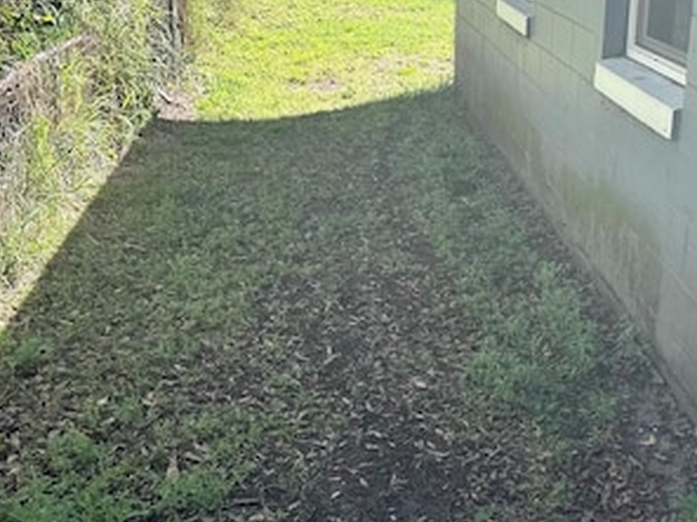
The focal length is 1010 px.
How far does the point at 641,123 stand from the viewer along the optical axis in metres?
3.85

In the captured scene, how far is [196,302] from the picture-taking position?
15.4ft

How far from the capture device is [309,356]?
13.8 ft

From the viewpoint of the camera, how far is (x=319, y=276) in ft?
16.5

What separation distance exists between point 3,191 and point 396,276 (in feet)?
6.26

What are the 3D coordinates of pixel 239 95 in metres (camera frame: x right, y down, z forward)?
(-0.96, -1.48, 9.10)

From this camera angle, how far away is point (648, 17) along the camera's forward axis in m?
4.17

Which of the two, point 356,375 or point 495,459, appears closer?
point 495,459

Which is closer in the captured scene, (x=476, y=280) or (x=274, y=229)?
(x=476, y=280)

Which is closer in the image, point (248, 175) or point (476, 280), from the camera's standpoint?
point (476, 280)

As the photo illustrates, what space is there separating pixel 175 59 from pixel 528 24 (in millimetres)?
4169

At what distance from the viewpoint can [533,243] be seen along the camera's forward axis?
5.29 metres

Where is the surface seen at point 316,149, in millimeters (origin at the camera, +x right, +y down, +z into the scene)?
(-220, -809, 7327)

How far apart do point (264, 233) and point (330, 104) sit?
3356mm

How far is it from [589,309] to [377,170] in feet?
8.80

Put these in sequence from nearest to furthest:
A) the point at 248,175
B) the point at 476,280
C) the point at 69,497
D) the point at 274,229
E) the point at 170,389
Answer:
the point at 69,497 → the point at 170,389 → the point at 476,280 → the point at 274,229 → the point at 248,175

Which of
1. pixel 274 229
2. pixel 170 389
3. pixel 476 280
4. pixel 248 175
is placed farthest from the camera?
pixel 248 175

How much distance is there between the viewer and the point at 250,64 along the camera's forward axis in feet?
34.3

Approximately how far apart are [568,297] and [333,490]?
1.61 metres

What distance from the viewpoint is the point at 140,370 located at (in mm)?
4117

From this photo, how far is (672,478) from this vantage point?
3.20m

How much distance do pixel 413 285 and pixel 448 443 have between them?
1439mm

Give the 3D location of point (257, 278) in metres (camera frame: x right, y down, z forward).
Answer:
(-0.43, 0.08, 4.99)
